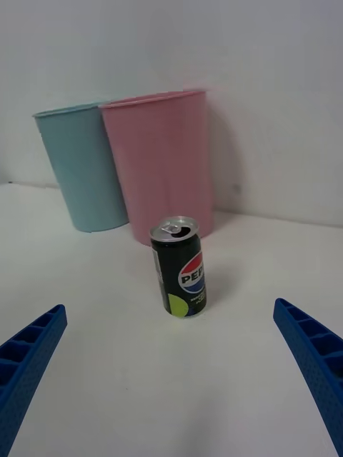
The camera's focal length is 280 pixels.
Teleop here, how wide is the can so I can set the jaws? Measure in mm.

48 millimetres

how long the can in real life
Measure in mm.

111 millimetres

